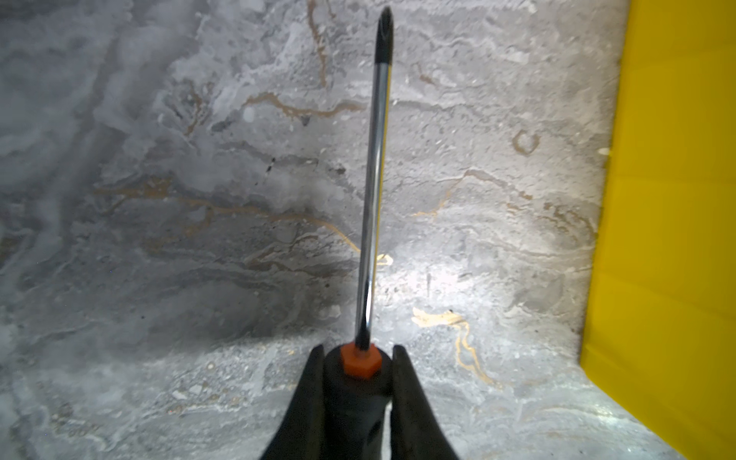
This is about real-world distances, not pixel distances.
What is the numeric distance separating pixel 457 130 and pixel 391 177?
37 millimetres

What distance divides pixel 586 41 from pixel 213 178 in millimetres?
176

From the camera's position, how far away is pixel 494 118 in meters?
0.119

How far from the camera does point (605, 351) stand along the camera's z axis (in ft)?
0.455

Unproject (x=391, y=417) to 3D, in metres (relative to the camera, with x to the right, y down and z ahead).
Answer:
(0.007, 0.046, 0.064)

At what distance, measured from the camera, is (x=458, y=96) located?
0.373 feet

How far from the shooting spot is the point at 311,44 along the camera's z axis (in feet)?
0.326

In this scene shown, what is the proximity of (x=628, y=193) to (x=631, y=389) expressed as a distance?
0.297ft

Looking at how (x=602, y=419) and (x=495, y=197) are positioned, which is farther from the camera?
(x=602, y=419)

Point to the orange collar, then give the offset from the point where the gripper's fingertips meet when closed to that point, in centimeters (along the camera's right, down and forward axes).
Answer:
(360, 361), offset (0.0, -0.9, -1.4)

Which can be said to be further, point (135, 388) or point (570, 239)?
point (570, 239)

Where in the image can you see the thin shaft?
(374, 179)

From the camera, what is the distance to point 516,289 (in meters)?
0.137

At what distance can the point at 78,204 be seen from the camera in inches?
3.71

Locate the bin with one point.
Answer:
(677, 199)

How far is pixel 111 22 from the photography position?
87 mm

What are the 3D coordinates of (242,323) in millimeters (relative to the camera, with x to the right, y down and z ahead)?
(-53, 43, 113)

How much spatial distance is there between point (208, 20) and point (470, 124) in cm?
11.0

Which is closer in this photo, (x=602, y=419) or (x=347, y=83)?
(x=347, y=83)

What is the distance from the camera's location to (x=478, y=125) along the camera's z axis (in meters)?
0.118
